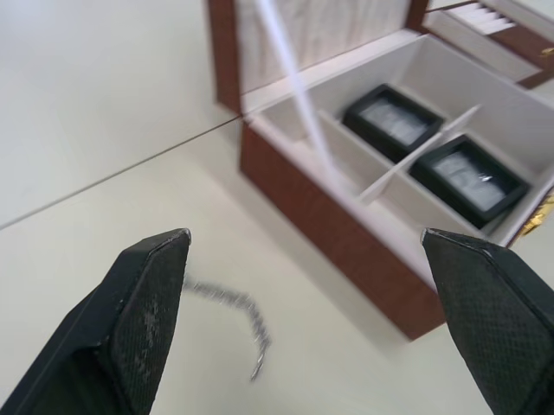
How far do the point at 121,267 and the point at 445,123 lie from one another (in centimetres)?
33.5

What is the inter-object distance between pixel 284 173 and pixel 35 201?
17.5 cm

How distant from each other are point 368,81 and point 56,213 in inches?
10.88

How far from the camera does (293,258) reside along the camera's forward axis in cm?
23.1

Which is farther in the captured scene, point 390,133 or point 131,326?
point 390,133

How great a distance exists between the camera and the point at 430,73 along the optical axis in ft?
1.08

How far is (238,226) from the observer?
0.24 m

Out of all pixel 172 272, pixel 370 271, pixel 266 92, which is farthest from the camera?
pixel 266 92

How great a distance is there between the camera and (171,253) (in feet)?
0.28

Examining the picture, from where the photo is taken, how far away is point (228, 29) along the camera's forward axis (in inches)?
8.28

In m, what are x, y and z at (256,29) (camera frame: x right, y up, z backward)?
(-0.014, 0.118, -0.231)

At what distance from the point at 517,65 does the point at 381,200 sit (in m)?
0.28

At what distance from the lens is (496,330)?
68mm

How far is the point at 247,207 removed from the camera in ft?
0.83

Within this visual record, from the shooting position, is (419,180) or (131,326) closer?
(131,326)

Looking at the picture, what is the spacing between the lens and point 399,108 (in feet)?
1.03

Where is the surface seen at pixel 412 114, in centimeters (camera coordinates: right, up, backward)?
(12.2, 8.1, -30.7)

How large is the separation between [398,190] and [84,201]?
228mm

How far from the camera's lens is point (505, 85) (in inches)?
11.34

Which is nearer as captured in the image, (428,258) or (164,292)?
(164,292)

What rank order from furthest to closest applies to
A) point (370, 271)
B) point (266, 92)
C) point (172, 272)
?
point (266, 92)
point (370, 271)
point (172, 272)

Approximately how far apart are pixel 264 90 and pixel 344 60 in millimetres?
91

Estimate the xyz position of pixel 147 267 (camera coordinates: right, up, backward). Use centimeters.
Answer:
(-2.7, -1.3, -7.1)
